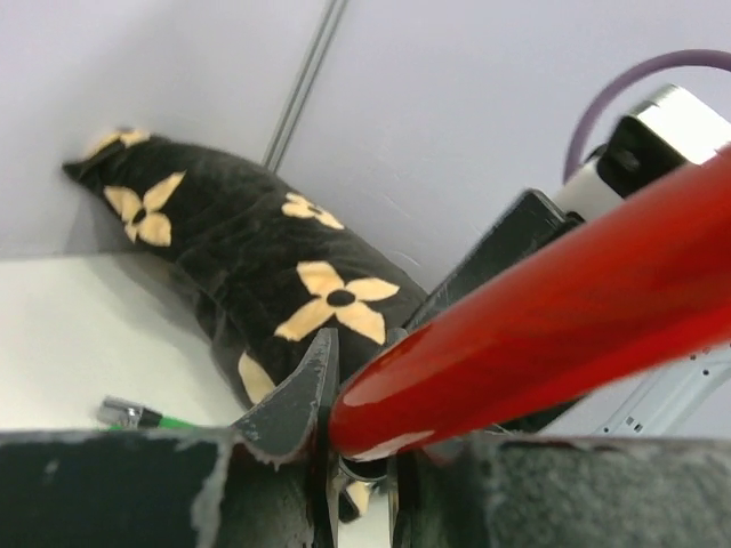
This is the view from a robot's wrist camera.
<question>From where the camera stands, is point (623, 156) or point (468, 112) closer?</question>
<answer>Point (623, 156)</answer>
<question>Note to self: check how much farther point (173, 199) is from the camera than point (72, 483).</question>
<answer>About 66.6 centimeters</answer>
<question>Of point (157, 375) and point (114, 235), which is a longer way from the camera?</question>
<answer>Point (114, 235)</answer>
